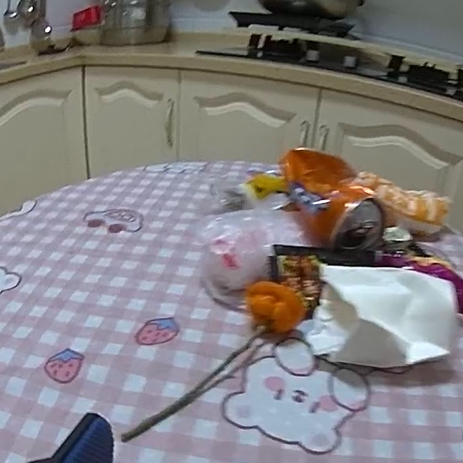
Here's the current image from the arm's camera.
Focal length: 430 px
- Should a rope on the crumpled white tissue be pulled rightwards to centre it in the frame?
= no
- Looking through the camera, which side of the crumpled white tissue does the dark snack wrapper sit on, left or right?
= left
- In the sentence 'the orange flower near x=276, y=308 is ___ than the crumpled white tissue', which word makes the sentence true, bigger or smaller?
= smaller
